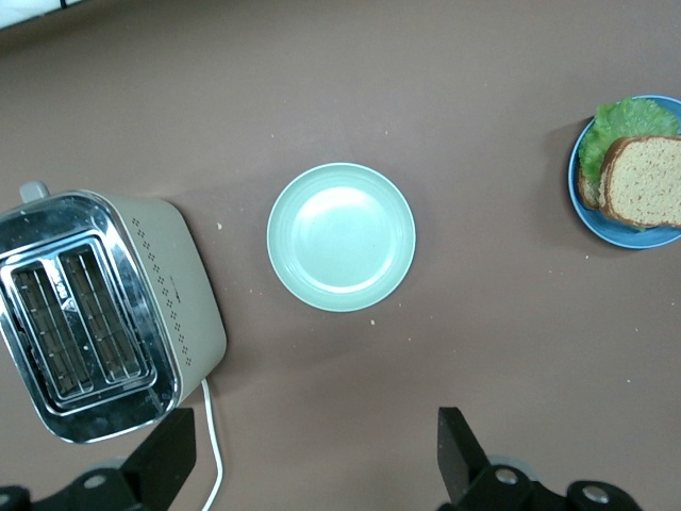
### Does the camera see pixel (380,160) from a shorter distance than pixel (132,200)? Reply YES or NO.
NO

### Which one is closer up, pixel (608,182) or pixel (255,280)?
pixel (608,182)

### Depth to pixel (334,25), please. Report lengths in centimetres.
55.0

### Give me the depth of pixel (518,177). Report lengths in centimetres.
56.4

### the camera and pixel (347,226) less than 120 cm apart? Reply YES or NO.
YES

